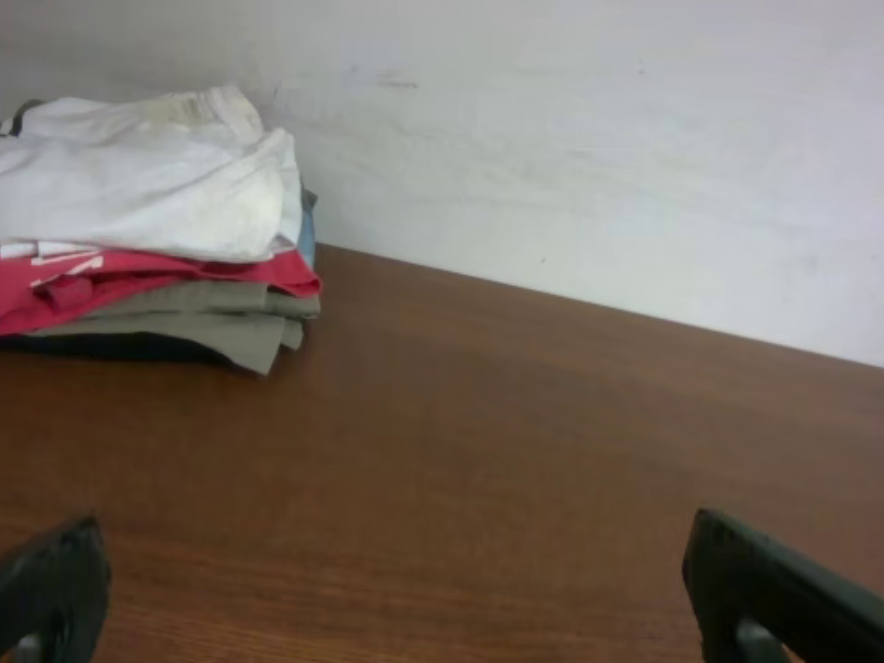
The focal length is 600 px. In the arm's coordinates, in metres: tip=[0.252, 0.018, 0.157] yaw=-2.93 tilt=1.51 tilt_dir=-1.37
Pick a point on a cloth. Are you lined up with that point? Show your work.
Cloth: at (161, 175)
Where the gripper would land if lowered straight down: below the picture
Error right in the picture ~ -0.148 m
Error up in the picture ~ 0.317 m
Picture right, in the arm's axes = (cos(yaw), sin(yaw)) = (cos(-2.93), sin(-2.93)) = (-0.978, -0.210)
Picture up, in the arm's axes = (-sin(yaw), cos(yaw)) = (0.210, -0.978)
Move = error right * picture right + error up * picture up = -0.148 * (-0.978, -0.210) + 0.317 * (0.210, -0.978) = (0.211, -0.279) m
Target = tip + move = (0.252, 0.018) + (0.211, -0.279) = (0.463, -0.261) m
Length of the move = sqrt(0.211**2 + (-0.279)**2) = 0.350 m
Lined up (within 0.02 m)? 0.350 >= 0.02, so no
